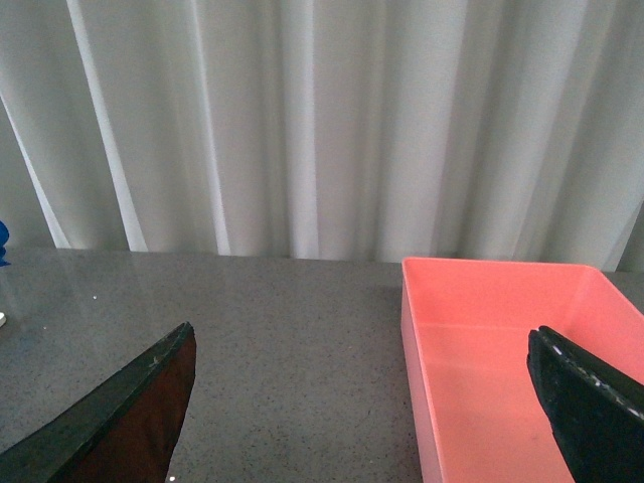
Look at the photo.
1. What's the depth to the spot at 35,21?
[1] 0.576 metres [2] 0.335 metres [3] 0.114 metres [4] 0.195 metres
[1] 0.576 metres
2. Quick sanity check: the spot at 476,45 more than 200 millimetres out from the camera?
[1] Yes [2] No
[1] Yes
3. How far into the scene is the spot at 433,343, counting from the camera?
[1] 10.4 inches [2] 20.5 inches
[2] 20.5 inches
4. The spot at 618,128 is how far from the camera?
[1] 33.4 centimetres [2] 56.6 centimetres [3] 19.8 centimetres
[2] 56.6 centimetres
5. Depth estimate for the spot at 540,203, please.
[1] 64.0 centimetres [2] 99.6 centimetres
[1] 64.0 centimetres
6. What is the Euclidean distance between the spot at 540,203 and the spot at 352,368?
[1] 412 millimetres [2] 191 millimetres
[1] 412 millimetres
